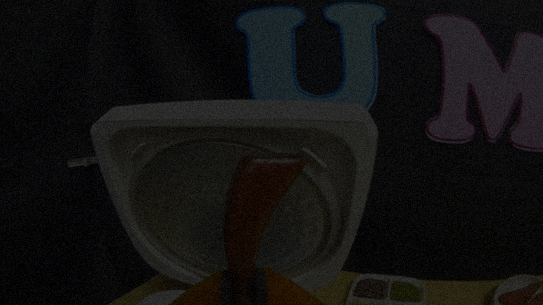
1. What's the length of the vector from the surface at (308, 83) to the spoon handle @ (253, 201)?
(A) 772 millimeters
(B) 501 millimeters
B
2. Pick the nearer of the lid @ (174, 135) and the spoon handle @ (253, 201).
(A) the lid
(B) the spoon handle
B
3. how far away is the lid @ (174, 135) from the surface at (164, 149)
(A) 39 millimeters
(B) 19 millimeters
B
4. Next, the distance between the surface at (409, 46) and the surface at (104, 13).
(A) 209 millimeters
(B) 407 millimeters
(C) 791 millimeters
C
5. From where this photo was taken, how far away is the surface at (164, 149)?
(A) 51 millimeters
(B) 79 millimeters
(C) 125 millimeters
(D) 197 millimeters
D
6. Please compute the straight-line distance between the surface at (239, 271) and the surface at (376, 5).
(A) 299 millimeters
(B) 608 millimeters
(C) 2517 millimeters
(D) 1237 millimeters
B
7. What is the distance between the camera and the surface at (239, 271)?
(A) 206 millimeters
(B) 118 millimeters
B
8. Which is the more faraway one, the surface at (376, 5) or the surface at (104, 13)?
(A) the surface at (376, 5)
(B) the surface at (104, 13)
B
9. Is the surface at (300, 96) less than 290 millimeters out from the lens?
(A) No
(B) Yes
A
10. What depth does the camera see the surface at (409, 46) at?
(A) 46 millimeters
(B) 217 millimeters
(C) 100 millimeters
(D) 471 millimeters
D
